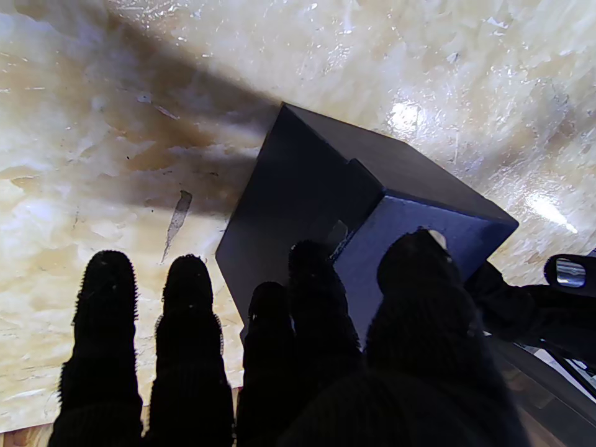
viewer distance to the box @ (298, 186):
18.6 cm
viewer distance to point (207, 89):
17.9 cm
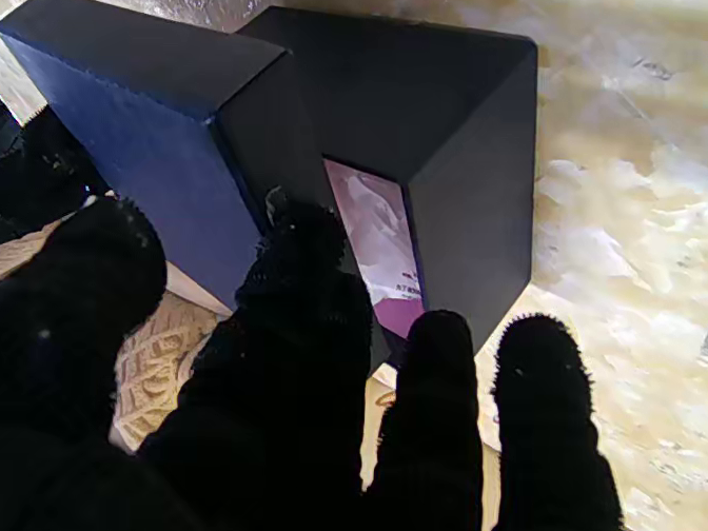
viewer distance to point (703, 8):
16.3 cm
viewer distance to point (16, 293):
7.0 cm
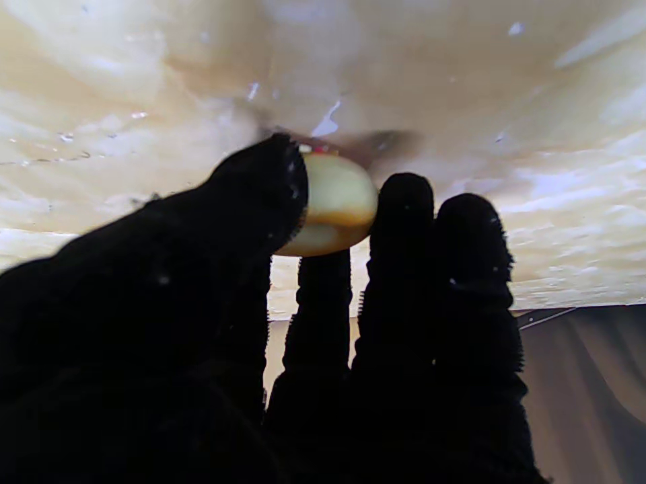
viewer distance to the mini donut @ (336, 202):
10.5 cm
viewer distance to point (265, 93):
8.5 cm
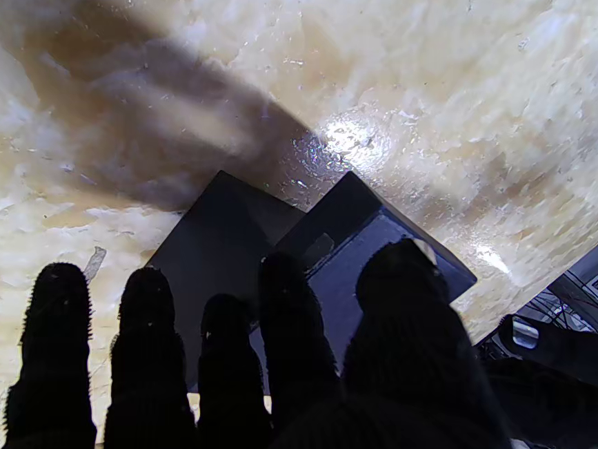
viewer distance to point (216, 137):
22.4 cm
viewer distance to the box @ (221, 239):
18.8 cm
